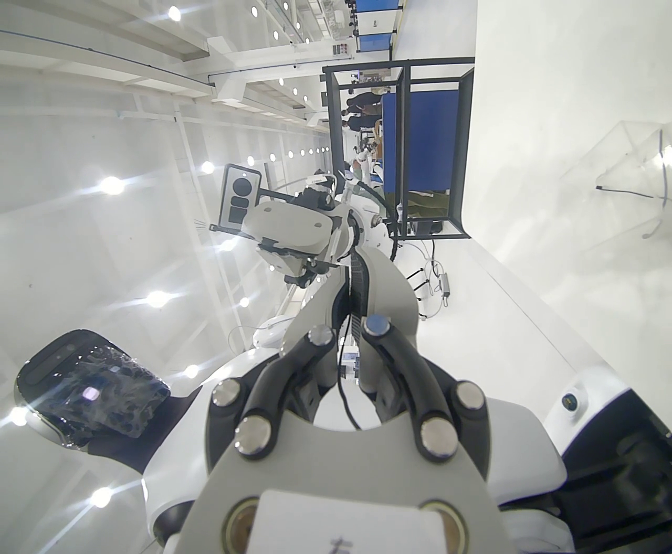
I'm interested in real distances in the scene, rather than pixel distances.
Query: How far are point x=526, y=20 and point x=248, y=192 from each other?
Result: ~0.51 meters
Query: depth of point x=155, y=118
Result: ~3.68 meters
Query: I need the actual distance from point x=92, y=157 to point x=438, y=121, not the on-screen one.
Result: ~4.17 meters
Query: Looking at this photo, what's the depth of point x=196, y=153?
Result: ~4.39 meters
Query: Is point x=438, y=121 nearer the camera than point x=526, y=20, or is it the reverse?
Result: point x=526, y=20
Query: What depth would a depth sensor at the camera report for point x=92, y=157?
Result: ~2.96 meters
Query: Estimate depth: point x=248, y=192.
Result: ~0.26 meters
